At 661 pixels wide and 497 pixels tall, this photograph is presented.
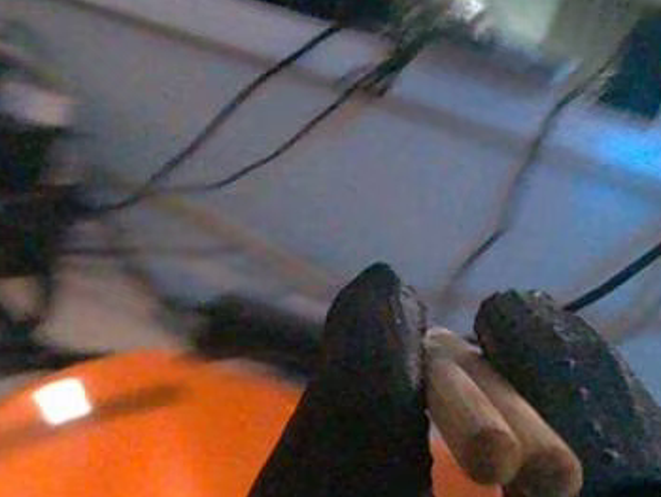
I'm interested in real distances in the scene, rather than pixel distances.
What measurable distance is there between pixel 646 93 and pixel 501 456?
0.553 meters

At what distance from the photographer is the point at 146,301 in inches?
22.20

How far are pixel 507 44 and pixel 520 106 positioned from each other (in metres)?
0.051

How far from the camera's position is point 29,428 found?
0.821 feet

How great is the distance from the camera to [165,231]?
59.5cm

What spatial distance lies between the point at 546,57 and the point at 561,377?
430 mm

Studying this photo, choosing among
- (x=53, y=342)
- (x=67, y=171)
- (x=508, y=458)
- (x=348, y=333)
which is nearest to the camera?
(x=508, y=458)

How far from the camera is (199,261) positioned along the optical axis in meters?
0.590

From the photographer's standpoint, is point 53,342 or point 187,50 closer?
point 53,342

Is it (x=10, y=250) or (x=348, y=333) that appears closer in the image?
(x=348, y=333)

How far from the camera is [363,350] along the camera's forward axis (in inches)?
3.14

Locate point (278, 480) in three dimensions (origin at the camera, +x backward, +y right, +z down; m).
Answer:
(-0.069, -0.005, 0.021)

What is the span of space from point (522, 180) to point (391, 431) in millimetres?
474

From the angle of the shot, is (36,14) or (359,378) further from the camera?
(36,14)

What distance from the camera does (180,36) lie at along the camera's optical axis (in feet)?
1.909

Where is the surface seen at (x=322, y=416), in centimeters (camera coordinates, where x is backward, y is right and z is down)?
(-7.2, -0.1, 1.6)

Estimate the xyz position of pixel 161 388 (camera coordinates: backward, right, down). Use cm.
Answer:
(-30.5, -6.6, 5.5)

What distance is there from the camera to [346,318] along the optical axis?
0.089 m

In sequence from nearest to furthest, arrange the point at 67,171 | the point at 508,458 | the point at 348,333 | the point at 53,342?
the point at 508,458 → the point at 348,333 → the point at 53,342 → the point at 67,171

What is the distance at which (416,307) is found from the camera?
0.096 meters

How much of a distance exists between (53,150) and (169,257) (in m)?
0.112

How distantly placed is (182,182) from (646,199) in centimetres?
33.5

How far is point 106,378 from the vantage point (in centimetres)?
29.1
